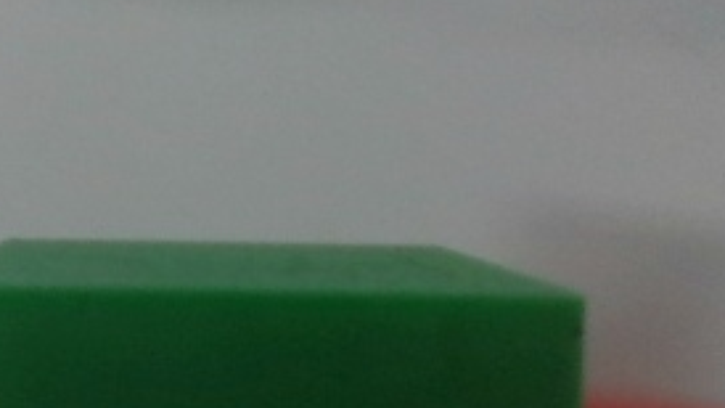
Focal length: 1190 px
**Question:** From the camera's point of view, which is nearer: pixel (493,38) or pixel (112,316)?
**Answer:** pixel (112,316)

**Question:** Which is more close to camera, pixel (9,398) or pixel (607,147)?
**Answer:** pixel (9,398)

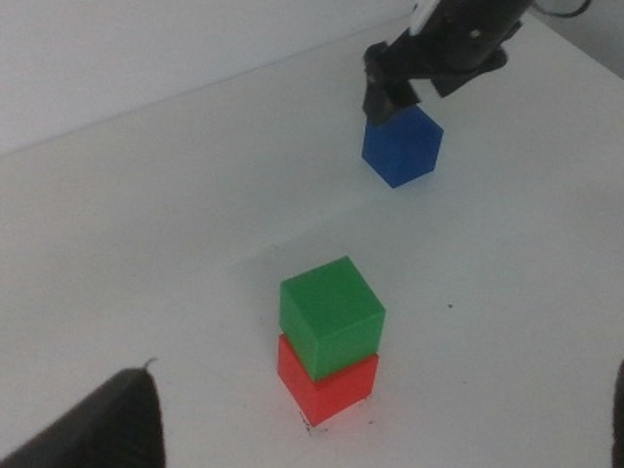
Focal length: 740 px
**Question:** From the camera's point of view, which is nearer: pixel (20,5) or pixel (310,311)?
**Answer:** pixel (310,311)

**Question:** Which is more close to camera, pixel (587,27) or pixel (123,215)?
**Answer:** pixel (123,215)

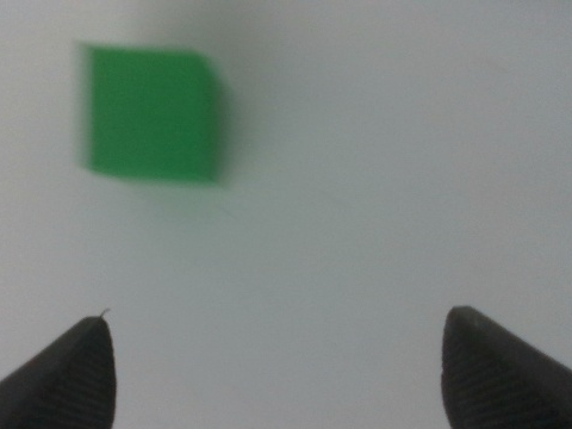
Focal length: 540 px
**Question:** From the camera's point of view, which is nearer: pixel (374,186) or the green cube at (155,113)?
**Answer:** green cube at (155,113)

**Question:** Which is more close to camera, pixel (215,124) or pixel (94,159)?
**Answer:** pixel (94,159)

